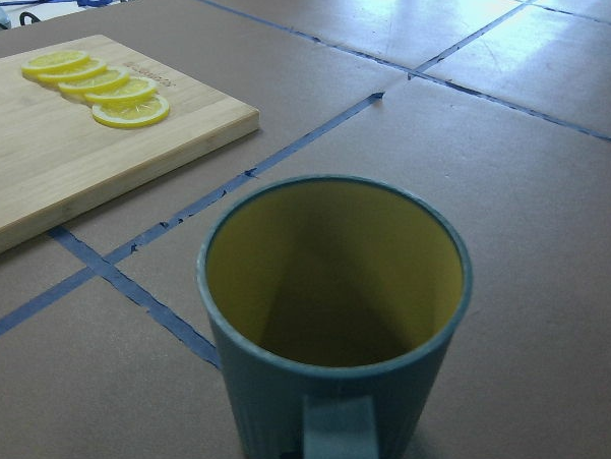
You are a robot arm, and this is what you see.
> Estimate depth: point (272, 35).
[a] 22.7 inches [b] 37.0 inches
[a] 22.7 inches
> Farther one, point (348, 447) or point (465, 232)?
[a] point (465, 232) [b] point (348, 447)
[a] point (465, 232)
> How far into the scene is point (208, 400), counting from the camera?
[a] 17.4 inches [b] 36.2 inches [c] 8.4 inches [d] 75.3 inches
[c] 8.4 inches
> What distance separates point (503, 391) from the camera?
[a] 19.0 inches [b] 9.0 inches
[b] 9.0 inches
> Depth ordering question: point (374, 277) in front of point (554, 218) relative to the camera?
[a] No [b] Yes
[b] Yes
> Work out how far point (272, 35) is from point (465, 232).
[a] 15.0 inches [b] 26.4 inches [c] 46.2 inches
[a] 15.0 inches
